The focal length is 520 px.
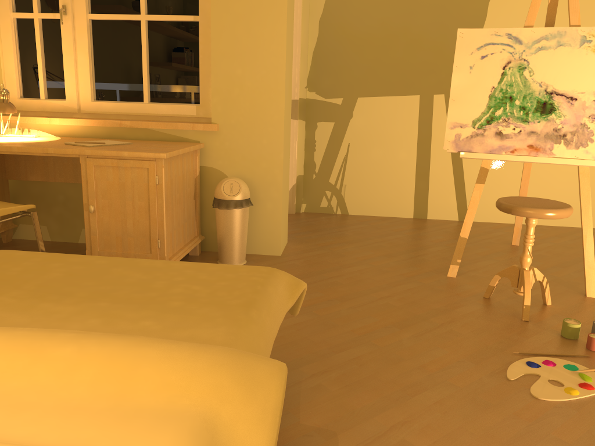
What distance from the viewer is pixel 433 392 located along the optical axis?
1.84 meters

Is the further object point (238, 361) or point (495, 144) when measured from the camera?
point (495, 144)

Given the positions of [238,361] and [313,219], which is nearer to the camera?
[238,361]

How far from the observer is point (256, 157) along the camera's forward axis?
326 centimetres

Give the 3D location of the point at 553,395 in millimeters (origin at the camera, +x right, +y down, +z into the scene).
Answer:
(914, 617, 1840)

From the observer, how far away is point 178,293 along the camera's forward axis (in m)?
1.55

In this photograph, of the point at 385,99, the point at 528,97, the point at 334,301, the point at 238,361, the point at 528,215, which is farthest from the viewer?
the point at 385,99

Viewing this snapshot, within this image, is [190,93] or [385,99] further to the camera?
[385,99]

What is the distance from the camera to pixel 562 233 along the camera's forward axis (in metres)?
4.25

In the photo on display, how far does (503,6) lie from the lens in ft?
13.7

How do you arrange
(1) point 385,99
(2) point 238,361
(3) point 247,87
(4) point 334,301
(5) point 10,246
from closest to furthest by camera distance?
1. (2) point 238,361
2. (4) point 334,301
3. (3) point 247,87
4. (5) point 10,246
5. (1) point 385,99

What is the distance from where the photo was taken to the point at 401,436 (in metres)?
1.59

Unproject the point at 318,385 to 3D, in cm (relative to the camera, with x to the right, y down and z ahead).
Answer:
(8, 59, 186)

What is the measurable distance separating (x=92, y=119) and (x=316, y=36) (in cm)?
205

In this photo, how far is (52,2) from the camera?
3.34 meters

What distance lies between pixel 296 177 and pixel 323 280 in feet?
5.91

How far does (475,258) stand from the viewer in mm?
3490

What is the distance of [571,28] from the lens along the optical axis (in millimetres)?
2806

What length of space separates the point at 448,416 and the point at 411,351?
1.49ft

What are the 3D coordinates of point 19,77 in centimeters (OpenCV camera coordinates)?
(-187, -98, 347)

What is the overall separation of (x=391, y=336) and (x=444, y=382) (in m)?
0.40

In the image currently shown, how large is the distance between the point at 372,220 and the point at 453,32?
1.70 m

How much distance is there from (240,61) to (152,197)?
105 cm
